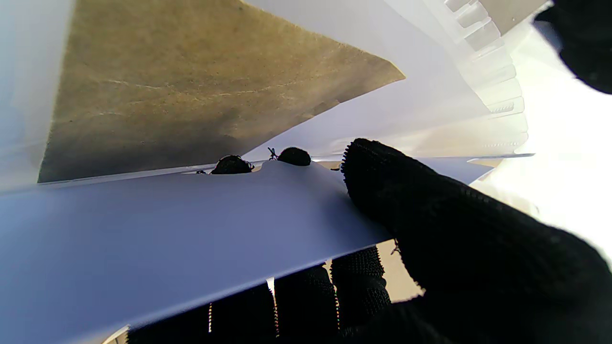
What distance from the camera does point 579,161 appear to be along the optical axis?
1.295 feet

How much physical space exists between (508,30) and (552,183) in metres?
0.309

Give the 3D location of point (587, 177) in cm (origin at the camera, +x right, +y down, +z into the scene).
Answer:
(42.9, 0.8, 38.3)

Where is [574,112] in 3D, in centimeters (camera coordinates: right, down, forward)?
(45.5, -9.9, 42.6)

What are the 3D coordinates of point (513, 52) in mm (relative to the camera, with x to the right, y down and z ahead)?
(413, -233, 502)

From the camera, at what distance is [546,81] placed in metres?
0.460

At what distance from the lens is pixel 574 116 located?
1.389 feet

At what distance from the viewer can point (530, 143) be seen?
0.426 meters

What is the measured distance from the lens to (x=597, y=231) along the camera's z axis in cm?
35.4

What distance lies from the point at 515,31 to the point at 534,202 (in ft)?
1.154

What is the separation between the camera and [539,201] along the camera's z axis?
1.275 feet

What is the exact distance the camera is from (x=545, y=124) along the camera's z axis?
0.430 metres

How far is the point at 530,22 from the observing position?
1.662 ft

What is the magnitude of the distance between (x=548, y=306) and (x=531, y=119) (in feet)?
1.770

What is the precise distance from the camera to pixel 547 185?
394 millimetres
